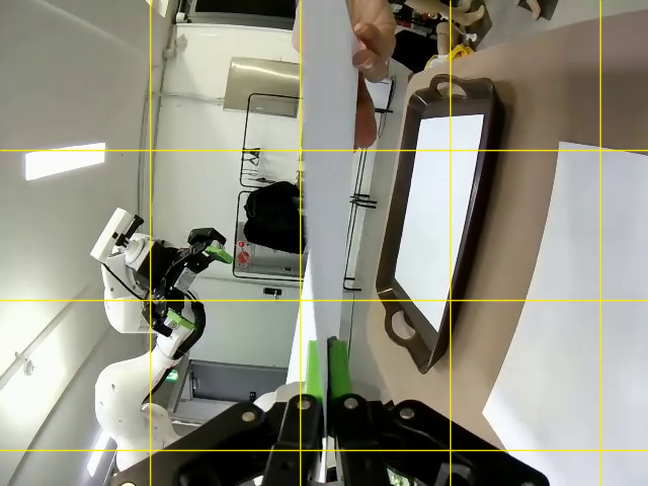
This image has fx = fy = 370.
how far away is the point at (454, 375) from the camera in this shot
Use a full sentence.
The camera is separated from the point at (454, 375) by 43.6 cm.

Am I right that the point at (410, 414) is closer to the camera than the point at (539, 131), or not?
Yes

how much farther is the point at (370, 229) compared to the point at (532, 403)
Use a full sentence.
Along the optical axis, the point at (370, 229) is offset behind the point at (532, 403) by 383.4 cm.

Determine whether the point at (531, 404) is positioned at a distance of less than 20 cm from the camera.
No

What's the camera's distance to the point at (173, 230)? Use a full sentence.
The distance from the camera to the point at (173, 230) is 416.4 cm.

